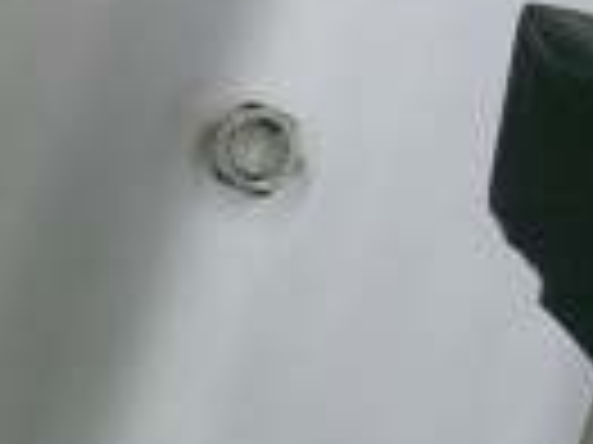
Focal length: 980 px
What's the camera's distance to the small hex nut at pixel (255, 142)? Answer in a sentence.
Looking through the camera, the small hex nut at pixel (255, 142) is about 247 millimetres away.

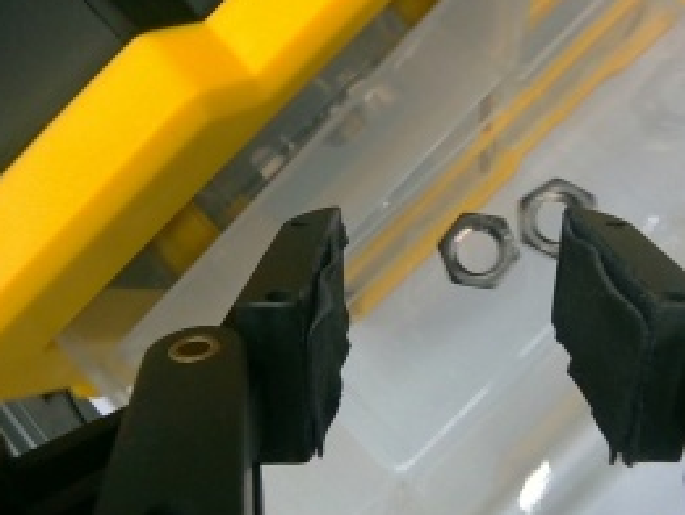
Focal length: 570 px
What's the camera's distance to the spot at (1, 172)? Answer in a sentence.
Looking through the camera, the spot at (1, 172) is about 96 millimetres away.

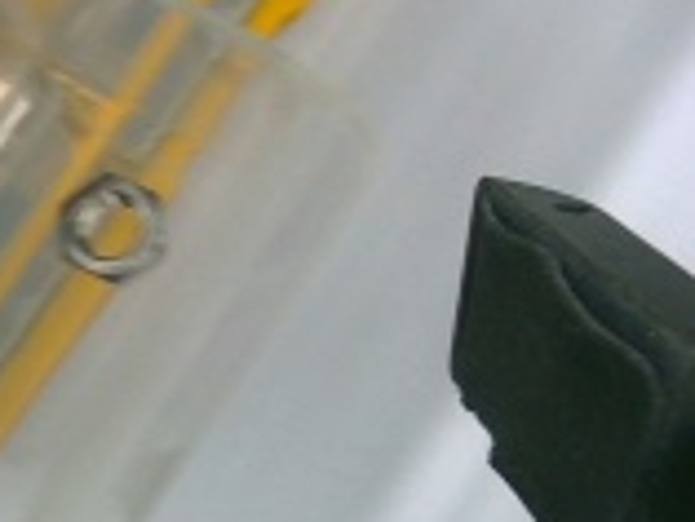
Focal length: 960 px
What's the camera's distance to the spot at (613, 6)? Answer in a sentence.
Looking through the camera, the spot at (613, 6) is about 454 millimetres away.

